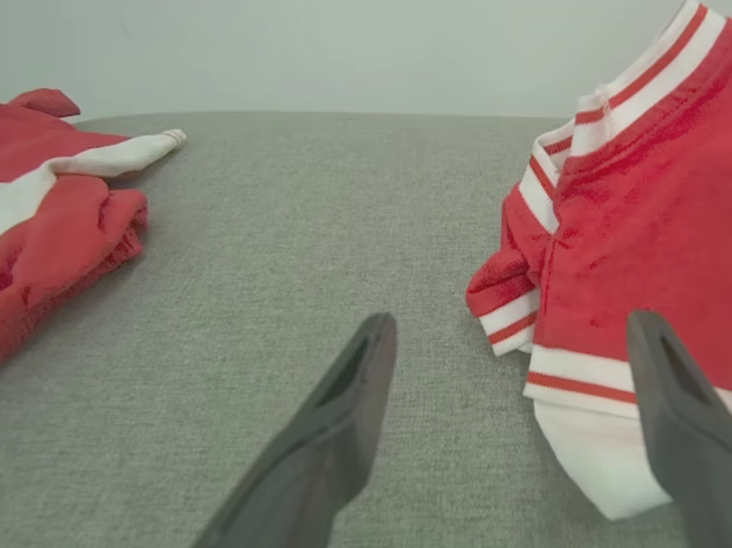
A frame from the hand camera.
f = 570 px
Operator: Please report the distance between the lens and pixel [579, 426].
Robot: The camera is 15.9 centimeters from pixel [579, 426].
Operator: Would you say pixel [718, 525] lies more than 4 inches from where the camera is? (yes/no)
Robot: No.
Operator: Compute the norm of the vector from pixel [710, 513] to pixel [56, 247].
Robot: About 24.8 centimeters.
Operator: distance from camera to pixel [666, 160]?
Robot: I'd say 17.1 centimeters.
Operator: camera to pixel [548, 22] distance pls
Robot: Approximately 53.7 centimeters.
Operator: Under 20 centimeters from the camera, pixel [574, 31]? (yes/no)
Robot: No.
